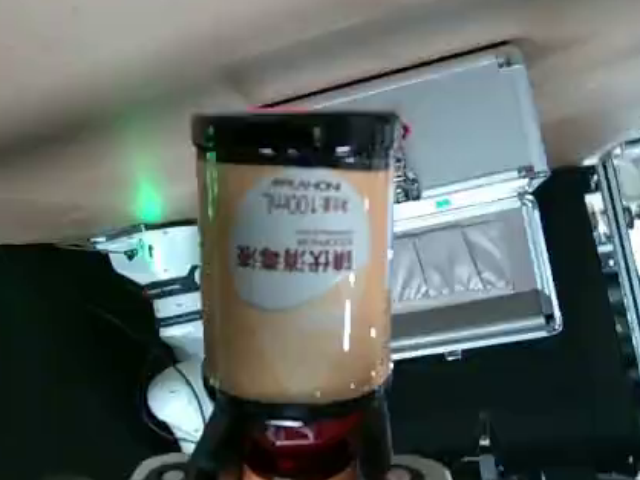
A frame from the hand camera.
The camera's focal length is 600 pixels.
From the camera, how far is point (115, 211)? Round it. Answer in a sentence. It's about 0.96 m away.
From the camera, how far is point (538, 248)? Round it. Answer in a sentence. It's about 0.67 m away.
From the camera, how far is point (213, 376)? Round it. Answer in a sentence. It's about 0.13 m away.
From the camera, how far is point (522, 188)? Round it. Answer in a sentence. It's about 0.58 m away.
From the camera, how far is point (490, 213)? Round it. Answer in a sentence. It's about 0.68 m away.
